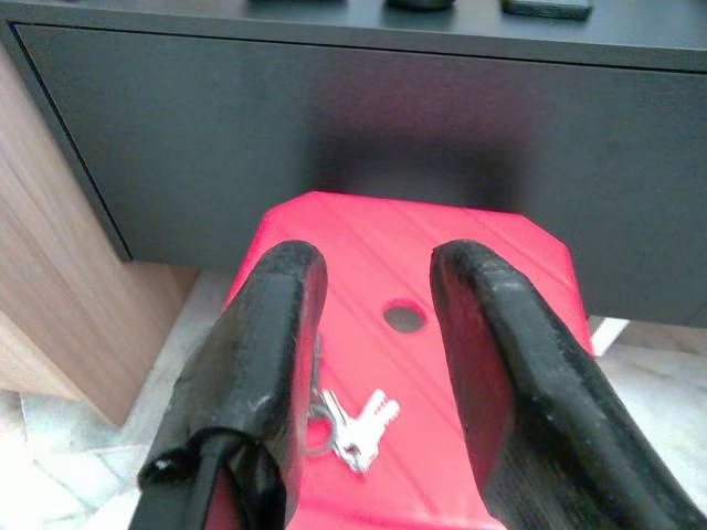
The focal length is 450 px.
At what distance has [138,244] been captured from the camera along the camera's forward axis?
0.616 meters

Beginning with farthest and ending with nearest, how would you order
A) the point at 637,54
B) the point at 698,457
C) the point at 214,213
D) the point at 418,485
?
the point at 698,457 > the point at 214,213 > the point at 637,54 > the point at 418,485

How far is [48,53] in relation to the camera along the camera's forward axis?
42.3cm

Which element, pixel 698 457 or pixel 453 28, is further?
pixel 698 457

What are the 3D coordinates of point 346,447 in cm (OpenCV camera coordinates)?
(-0.1, 10.0, 24.4)

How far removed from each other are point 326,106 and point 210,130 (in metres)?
0.129

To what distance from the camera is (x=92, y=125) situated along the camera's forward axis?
47.7 centimetres

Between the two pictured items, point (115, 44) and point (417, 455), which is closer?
point (417, 455)

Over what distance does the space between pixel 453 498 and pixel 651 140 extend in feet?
1.172

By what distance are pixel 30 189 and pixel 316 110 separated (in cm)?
32.7

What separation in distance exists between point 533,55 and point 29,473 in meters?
0.826

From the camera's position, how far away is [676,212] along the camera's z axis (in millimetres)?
443

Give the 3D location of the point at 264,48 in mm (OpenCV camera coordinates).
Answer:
(-74, -192, 390)

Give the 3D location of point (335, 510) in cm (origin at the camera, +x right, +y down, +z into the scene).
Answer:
(-0.7, 13.0, 23.5)

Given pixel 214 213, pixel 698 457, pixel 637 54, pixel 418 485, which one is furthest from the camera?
pixel 698 457

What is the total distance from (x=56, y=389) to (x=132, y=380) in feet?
0.380

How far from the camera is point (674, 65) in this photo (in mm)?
347

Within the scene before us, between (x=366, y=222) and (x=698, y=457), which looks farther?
(x=698, y=457)

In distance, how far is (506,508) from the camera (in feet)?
0.216

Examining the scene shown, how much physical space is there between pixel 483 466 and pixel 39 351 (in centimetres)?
60.1

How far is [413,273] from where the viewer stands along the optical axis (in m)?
0.332

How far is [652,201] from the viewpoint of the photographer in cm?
43.8

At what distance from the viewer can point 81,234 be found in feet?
1.854
